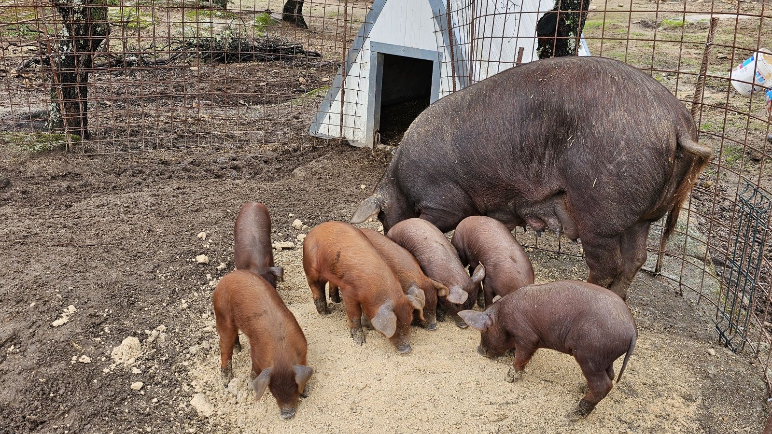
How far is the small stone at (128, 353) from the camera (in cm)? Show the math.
Opposite edges: (111, 352), (142, 352)
Real size ~ 18.8 cm
Size in pixels = 142 - 111 = 31 px
Focal length ~ 650 px
Depth = focal length * real size / size in pixels = 650 * 18.8 / 31 = 394.2 cm
